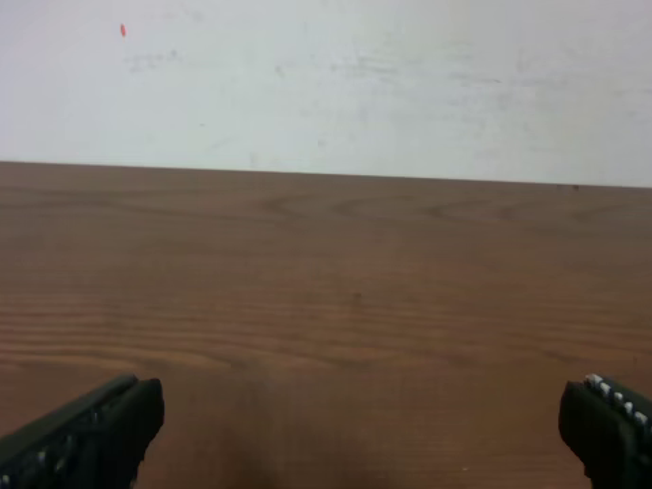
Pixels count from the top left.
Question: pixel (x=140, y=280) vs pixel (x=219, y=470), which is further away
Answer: Pixel (x=140, y=280).

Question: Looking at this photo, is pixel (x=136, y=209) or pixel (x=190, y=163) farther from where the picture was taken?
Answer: Pixel (x=190, y=163).

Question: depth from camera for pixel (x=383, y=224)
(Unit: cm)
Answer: Around 50.1 centimeters.

